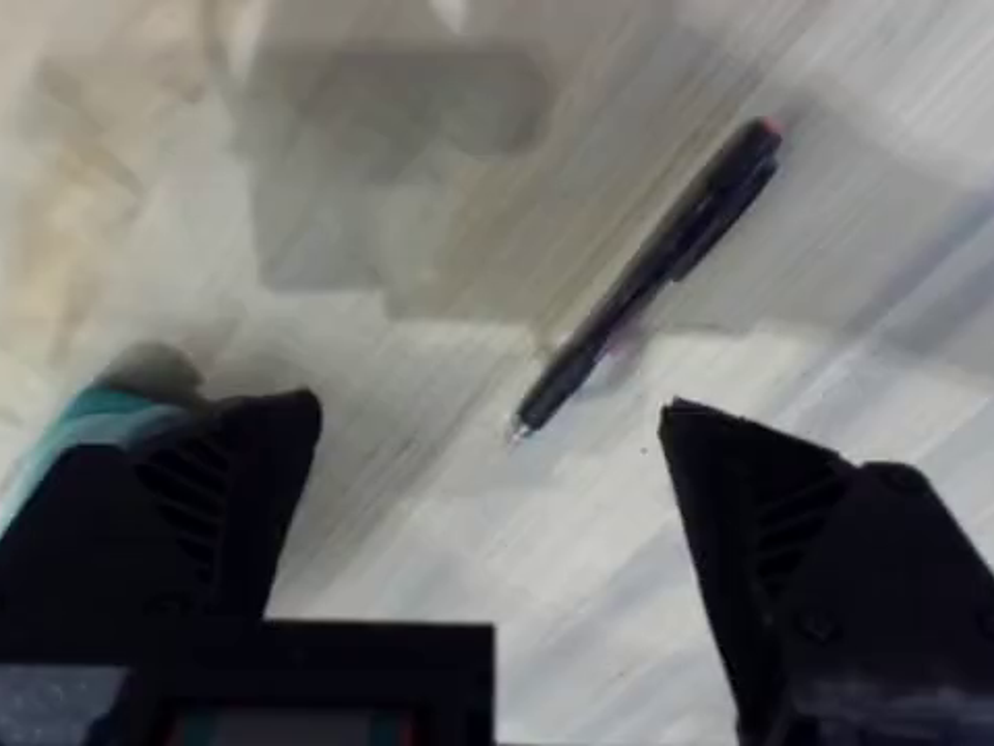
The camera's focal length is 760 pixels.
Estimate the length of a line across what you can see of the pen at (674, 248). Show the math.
Physical span: about 14.2 cm
Edge pixels: (512, 440), (777, 127)
Span in pixels = sqrt((777 - 512)^2 + (440 - 127)^2) = 410 px
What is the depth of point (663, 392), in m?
0.280
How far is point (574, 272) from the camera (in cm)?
25.8
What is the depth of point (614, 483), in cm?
30.2
